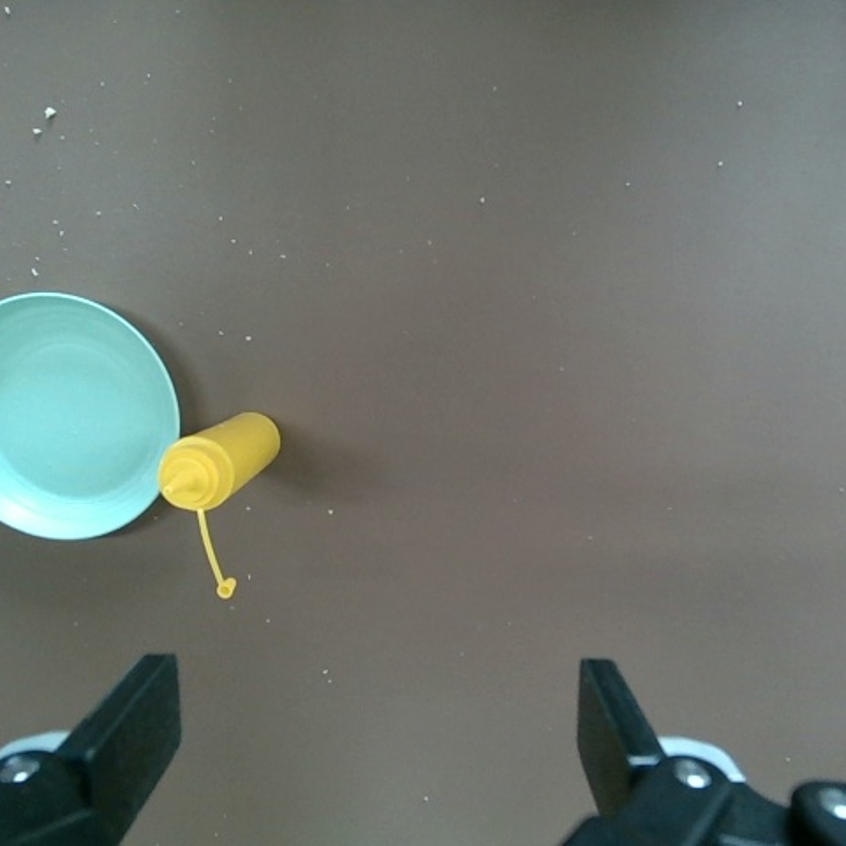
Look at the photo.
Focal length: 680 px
**To center the gripper on the yellow squeeze bottle at column 217, row 459, go left or right? Answer in JSON.**
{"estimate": "left"}

**Depth estimate for the yellow squeeze bottle at column 217, row 459, please. (Unit: metres) Answer in JSON.**
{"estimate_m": 0.426}

